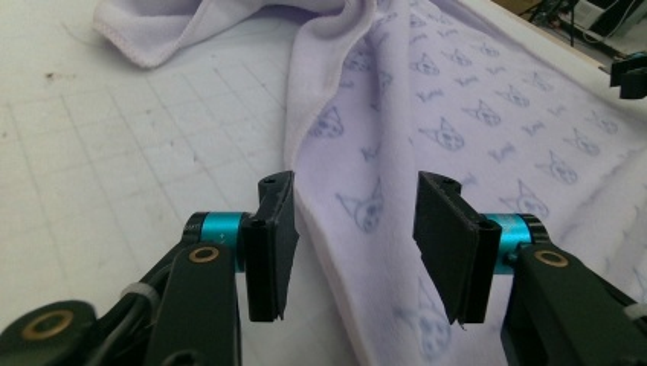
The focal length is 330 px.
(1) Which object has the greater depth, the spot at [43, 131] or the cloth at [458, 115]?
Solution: I think the cloth at [458, 115].
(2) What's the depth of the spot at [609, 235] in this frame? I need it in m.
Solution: I'd say 0.190 metres.
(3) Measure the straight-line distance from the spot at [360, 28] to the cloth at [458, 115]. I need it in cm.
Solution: About 9.2 centimetres.
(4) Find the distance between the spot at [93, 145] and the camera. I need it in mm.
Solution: Approximately 144 millimetres.
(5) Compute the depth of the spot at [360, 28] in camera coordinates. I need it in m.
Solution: Its depth is about 0.231 metres.
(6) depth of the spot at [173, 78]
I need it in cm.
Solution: 18.7 centimetres, roughly.
